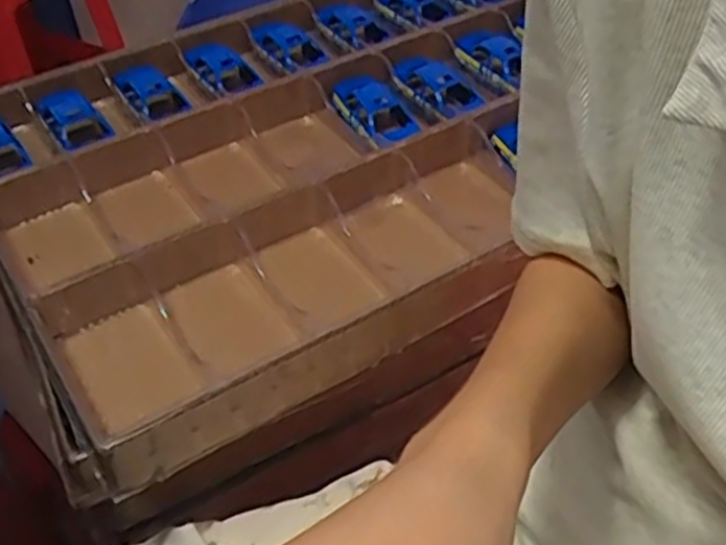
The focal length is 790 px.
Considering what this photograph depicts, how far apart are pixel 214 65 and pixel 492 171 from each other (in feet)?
1.099

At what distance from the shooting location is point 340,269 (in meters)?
0.683

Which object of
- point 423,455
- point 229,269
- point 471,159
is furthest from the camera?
point 471,159

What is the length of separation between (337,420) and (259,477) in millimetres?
80

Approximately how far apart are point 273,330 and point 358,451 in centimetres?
13.5

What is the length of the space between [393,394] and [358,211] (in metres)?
0.165

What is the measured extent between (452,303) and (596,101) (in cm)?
31.6

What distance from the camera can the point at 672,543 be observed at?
36.9 cm

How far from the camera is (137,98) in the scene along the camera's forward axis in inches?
33.42

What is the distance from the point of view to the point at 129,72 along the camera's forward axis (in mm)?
829

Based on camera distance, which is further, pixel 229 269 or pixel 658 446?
pixel 229 269

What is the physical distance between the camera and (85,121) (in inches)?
31.80

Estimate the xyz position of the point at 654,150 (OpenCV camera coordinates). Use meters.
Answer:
(0.105, -0.044, 0.284)

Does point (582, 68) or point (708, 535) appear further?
point (708, 535)

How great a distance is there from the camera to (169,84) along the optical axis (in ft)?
2.790

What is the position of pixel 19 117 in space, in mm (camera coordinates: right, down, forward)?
(-348, -157, 799)

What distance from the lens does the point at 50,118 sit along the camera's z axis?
78.6 cm

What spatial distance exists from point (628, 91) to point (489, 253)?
12.26 inches

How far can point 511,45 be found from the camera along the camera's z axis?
0.849 m

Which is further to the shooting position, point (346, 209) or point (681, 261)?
point (346, 209)

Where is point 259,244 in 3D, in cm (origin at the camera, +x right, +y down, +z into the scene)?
(-8.7, -2.3, 66.3)

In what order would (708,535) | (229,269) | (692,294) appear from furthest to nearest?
(229,269)
(708,535)
(692,294)

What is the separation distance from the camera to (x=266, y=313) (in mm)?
684
